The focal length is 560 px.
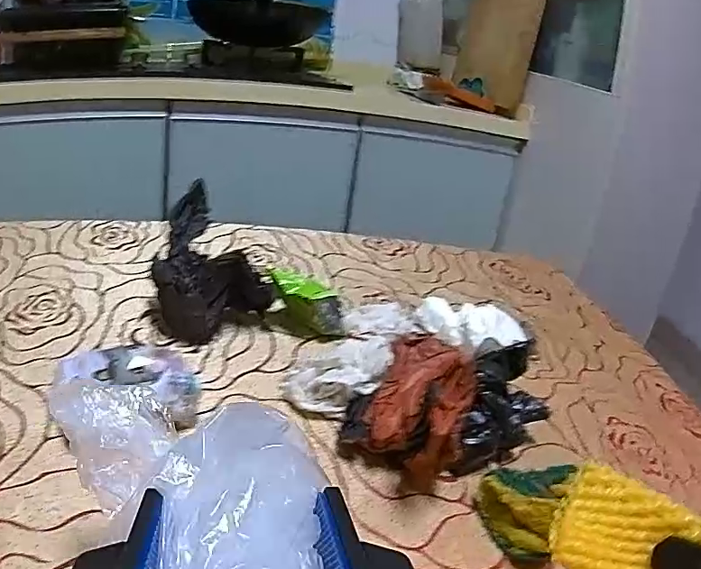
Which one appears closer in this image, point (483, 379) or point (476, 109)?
point (483, 379)

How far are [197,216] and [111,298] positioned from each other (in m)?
0.092

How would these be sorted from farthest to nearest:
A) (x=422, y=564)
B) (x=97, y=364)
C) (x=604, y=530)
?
(x=97, y=364) → (x=422, y=564) → (x=604, y=530)

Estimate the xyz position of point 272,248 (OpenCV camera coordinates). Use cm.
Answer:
(-7.1, -3.3, 50.7)

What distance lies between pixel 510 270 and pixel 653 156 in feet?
2.057

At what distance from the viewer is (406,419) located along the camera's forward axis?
259mm

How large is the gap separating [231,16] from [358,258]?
779mm

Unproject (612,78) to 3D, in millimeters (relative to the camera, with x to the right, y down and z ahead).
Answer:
(502, -395, 913)

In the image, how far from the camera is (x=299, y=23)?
1121 millimetres

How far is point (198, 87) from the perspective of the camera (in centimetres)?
92.8

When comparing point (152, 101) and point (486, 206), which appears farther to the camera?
point (486, 206)

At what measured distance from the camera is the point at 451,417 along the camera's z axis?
23.1cm

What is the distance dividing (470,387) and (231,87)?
0.834m

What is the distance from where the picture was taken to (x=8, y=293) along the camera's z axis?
14.22 inches

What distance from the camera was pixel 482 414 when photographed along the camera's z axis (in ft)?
0.963

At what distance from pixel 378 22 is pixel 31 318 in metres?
1.448

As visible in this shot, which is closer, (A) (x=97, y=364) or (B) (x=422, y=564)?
(B) (x=422, y=564)

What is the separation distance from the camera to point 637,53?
85.7 centimetres

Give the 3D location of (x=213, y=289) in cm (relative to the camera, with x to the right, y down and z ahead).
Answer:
(-8.4, 0.3, 33.8)

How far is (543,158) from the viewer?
1.121 meters

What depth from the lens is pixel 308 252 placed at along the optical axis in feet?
1.691

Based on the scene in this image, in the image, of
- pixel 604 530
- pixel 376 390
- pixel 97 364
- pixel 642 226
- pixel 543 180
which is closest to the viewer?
pixel 604 530

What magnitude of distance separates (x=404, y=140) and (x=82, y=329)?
0.872m
